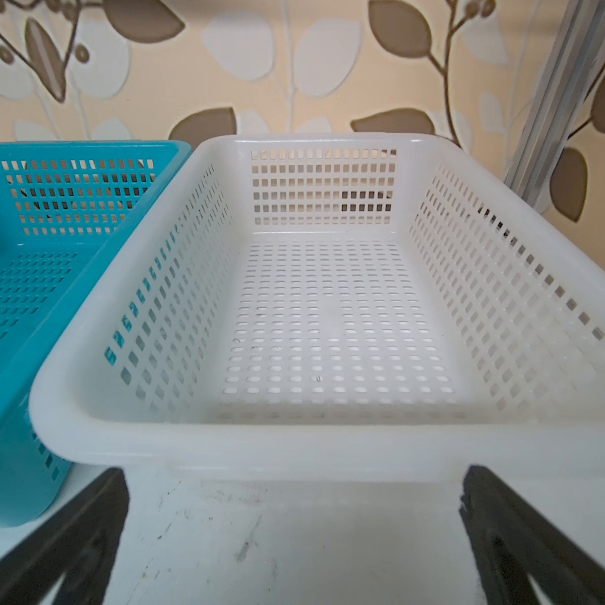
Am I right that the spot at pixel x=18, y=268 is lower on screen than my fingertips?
no
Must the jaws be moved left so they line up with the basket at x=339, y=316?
no
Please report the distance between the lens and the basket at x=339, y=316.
31.1 cm
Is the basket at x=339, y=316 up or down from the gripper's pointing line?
down
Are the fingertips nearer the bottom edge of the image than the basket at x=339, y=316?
yes
